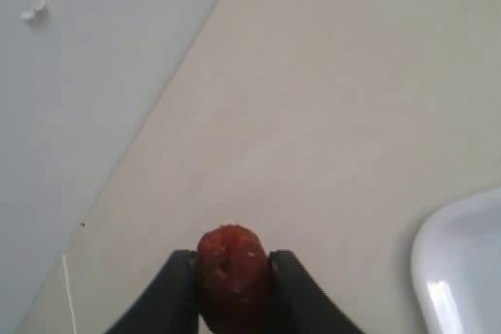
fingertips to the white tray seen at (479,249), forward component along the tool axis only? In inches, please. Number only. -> 2.6
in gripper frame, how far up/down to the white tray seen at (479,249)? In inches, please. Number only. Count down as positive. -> 1.3
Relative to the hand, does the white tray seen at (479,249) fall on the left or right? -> right
